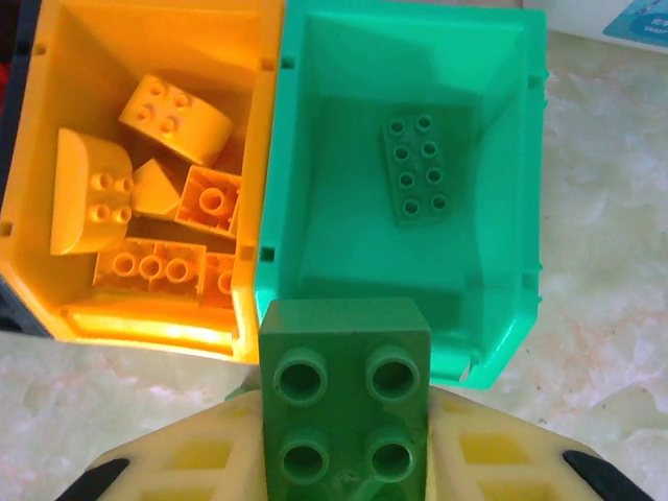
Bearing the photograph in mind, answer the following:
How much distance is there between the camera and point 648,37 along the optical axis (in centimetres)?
23.9

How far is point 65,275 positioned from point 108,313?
0.104 feet

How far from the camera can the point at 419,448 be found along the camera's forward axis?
0.06m

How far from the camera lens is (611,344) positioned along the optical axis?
24.2cm

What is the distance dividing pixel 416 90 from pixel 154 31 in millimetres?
149

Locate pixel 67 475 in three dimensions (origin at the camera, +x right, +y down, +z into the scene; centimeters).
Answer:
(-16.9, 14.1, 25.3)

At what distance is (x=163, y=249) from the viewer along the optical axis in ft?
0.78

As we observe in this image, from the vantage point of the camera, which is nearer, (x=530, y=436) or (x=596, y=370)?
(x=530, y=436)

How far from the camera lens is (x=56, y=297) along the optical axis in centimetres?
21.2

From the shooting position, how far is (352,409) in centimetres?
7.4

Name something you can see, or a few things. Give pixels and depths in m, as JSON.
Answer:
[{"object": "green four-stud lego", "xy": [344, 397], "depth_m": 0.073}, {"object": "green bin", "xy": [344, 240], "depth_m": 0.254}]

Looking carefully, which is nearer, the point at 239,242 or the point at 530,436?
the point at 530,436

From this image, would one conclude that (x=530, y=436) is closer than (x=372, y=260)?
Yes

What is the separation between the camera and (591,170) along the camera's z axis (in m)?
0.25

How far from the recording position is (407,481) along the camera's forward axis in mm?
65

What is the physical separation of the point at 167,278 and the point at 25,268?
67 millimetres

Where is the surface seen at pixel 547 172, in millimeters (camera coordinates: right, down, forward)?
(132, -49, 254)

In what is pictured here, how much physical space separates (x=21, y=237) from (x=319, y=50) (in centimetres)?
17.3
